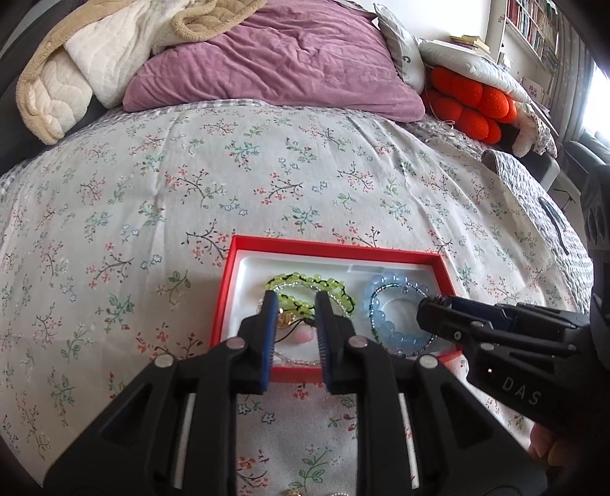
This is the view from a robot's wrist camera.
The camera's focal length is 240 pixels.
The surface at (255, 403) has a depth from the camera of 13.5cm.
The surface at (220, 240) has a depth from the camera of 22.1cm.
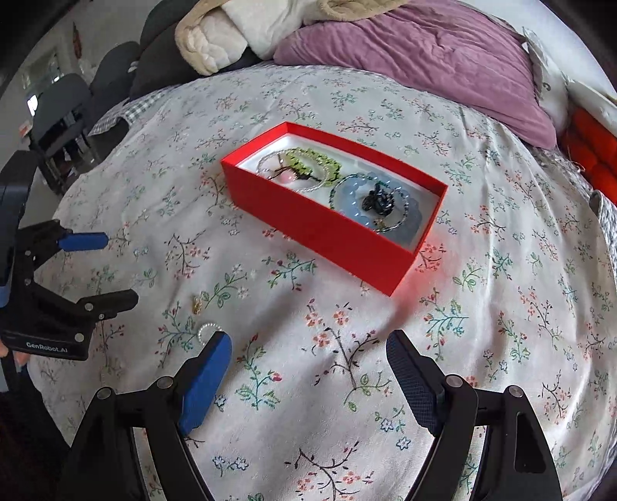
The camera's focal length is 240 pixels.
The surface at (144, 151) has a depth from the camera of 32.8cm.
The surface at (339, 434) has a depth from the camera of 12.0cm.
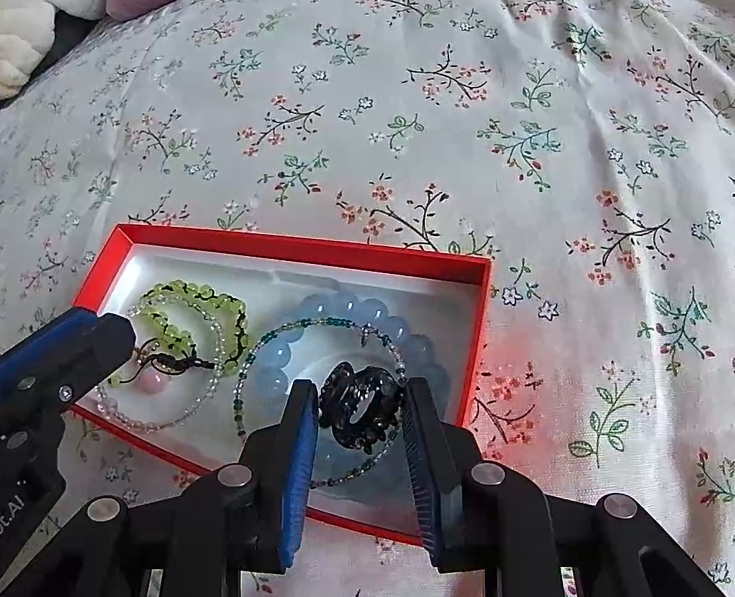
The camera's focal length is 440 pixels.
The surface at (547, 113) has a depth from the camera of 22.5cm.
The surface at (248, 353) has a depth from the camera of 15.8cm.
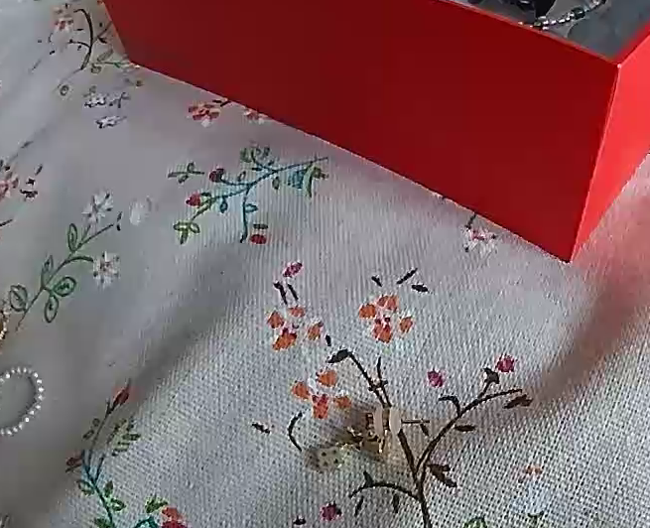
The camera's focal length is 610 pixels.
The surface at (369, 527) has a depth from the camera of 10.2cm.
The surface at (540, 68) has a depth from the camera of 10.1cm.
